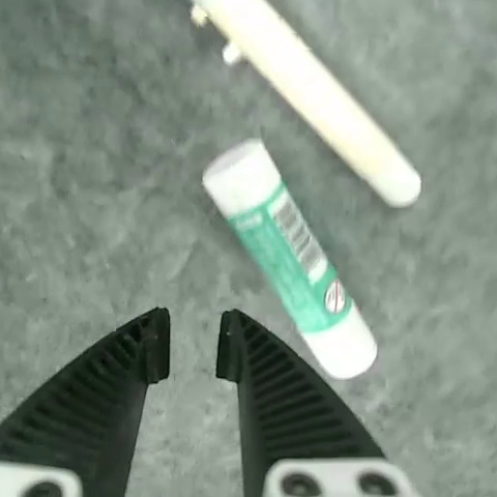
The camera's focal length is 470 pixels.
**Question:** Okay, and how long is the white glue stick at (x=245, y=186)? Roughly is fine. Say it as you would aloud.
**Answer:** eight centimetres

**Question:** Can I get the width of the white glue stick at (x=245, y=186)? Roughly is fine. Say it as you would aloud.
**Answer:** two centimetres

